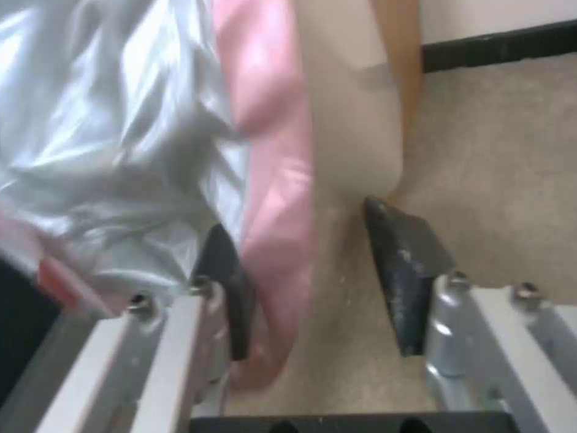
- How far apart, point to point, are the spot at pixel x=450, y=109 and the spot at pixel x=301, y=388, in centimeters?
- ~53.0 centimeters
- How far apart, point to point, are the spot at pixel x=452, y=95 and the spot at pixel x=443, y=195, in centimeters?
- ~20.4 centimeters
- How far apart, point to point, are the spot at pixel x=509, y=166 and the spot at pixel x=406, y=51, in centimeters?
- ~25.0 centimeters
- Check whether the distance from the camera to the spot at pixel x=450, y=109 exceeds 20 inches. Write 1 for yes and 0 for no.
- 1
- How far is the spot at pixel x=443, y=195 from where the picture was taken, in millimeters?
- ~561 millimeters
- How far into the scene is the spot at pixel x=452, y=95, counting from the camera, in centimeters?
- ~65.1 centimeters
